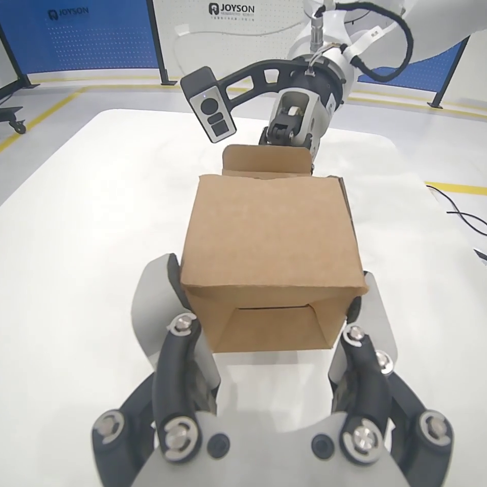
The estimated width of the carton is 0.076 m.
